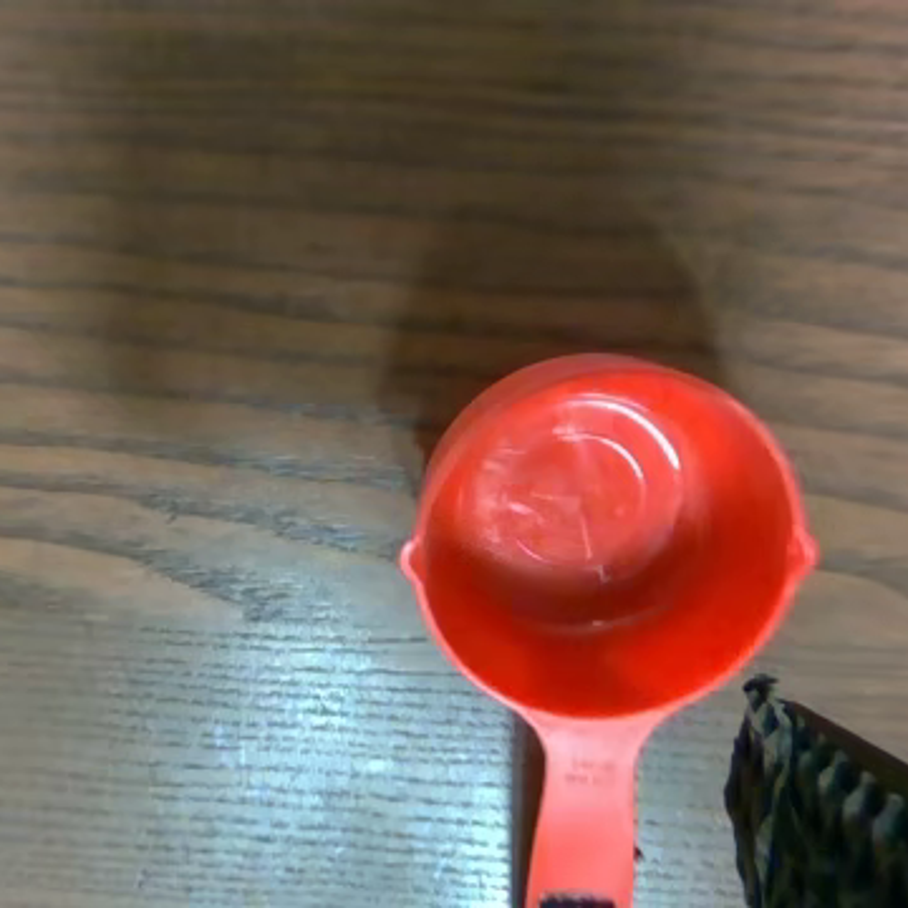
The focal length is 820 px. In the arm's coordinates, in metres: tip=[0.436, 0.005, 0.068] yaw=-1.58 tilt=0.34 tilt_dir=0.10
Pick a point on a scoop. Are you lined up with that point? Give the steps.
Scoop: at (611, 551)
Going straight down, the gripper lands at: (366, 577)
Gap right in the picture ≈ 0.049 m
Gap up in the picture ≈ 0.007 m
Picture right, in the arm's axes = (cos(yaw), sin(yaw)) = (cos(-1.58), sin(-1.58)) = (-0.009, -1.000)
Picture up, in the arm's axes = (-sin(yaw), cos(yaw)) = (1.000, -0.009)
Move = gap right × picture right + gap up × picture up = 0.049 × (-0.009, -1.000) + 0.007 × (1.000, -0.009) = (0.007, -0.049) m
New position = tip + move = (0.436, 0.005) + (0.007, -0.049) = (0.443, -0.044) m
Length of the move = √(0.007² + (-0.049)²) = 0.049 m
Lined up (within 0.02 m)? 0.049 ≥ 0.02, so no
